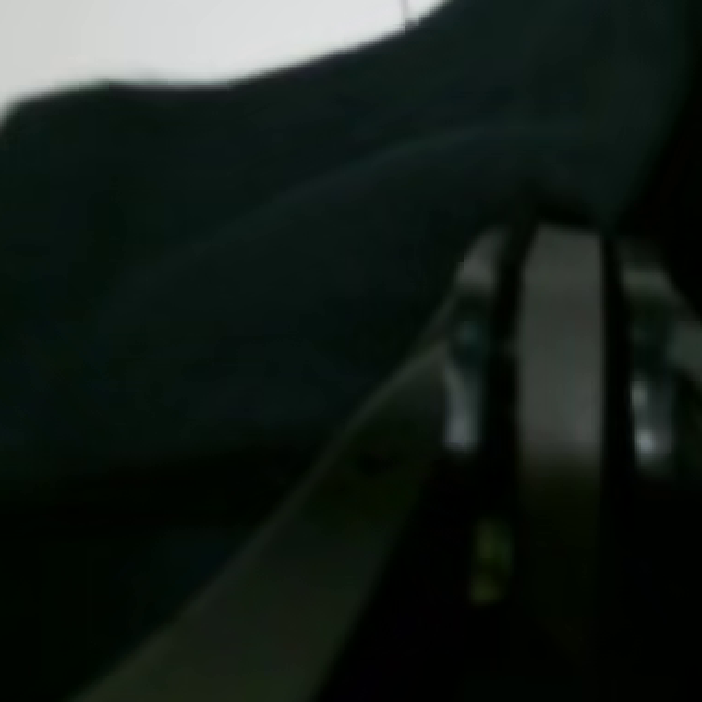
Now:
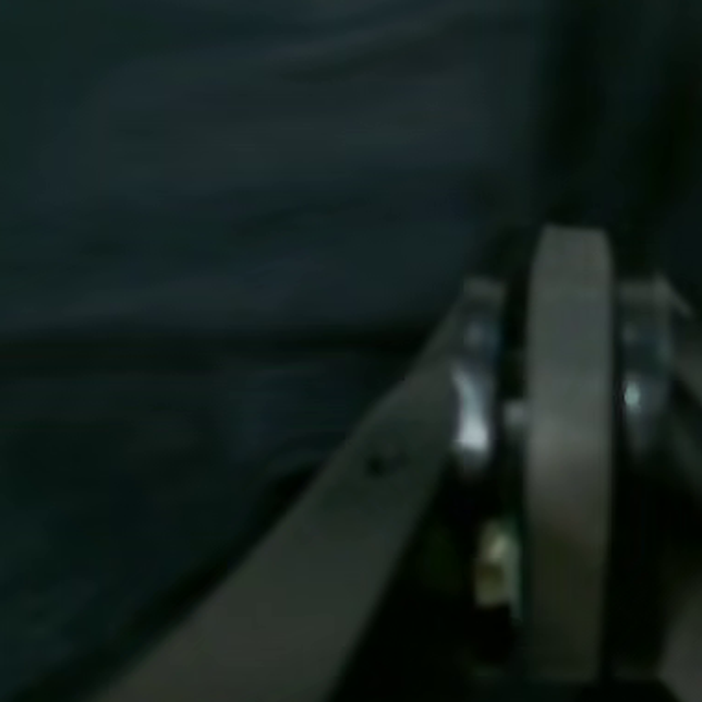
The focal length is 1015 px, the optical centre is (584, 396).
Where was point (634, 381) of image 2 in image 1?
on the gripper
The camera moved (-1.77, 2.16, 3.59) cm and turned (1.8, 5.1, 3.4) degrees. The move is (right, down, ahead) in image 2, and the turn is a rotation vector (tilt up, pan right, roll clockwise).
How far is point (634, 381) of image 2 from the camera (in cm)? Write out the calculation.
Match in image 1: it moves with the camera, so can't triangulate
Estimated depth ≈ 9.8 cm
